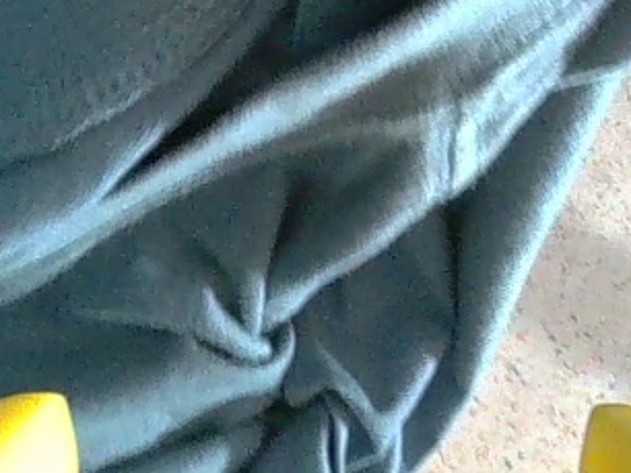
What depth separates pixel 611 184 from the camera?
0.43m

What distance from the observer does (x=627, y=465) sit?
0.274 ft

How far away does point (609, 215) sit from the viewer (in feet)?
1.40

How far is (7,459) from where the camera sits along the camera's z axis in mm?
79

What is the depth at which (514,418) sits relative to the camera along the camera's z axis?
35.5 cm

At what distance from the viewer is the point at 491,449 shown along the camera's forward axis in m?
0.34
